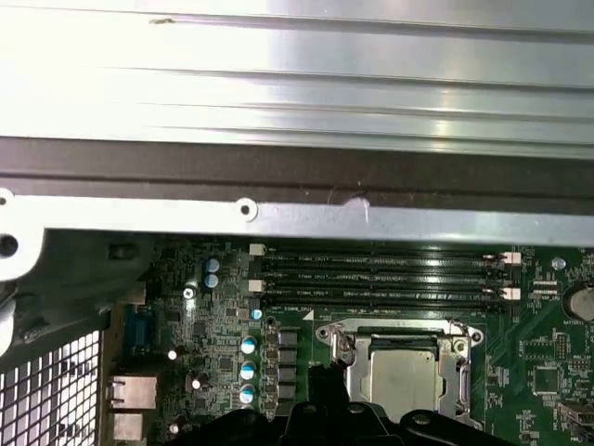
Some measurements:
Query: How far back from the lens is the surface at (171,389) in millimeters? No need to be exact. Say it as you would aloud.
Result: Two hundred nineteen millimetres.
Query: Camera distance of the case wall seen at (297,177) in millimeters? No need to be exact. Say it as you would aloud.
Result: Seventy-five millimetres.
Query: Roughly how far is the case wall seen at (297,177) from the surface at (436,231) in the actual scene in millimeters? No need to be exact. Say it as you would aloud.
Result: Thirty-one millimetres.
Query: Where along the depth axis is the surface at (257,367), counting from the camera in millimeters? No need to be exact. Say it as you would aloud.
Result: Two hundred twenty-one millimetres.
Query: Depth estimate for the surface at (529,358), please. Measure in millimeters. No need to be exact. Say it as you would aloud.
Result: Two hundred twenty-five millimetres.
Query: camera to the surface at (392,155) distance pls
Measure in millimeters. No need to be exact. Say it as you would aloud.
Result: Seventy-six millimetres.
